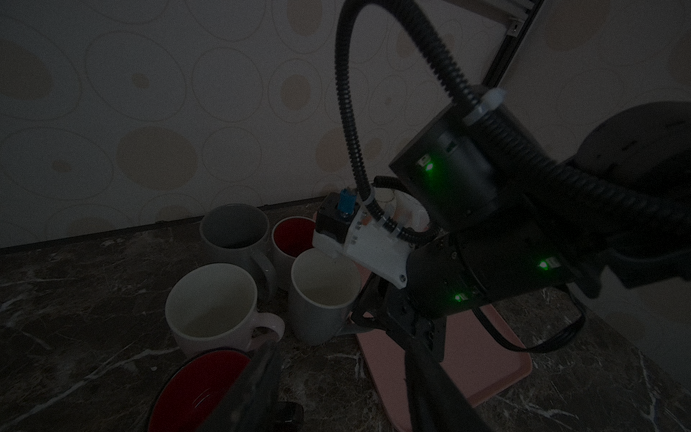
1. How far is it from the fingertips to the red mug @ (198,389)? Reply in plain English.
roughly 22.1 centimetres
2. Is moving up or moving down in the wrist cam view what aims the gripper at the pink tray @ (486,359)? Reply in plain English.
I'd say down.
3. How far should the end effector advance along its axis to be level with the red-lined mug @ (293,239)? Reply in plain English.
Still 28.5 centimetres.
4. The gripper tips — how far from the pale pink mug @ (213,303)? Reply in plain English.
About 23.9 centimetres from the pale pink mug @ (213,303).
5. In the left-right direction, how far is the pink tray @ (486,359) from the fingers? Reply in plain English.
It's 22.5 centimetres to the right.
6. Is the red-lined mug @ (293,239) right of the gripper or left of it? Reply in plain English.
Should be left.
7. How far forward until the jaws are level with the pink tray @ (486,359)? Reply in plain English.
17.6 centimetres along the approach axis.
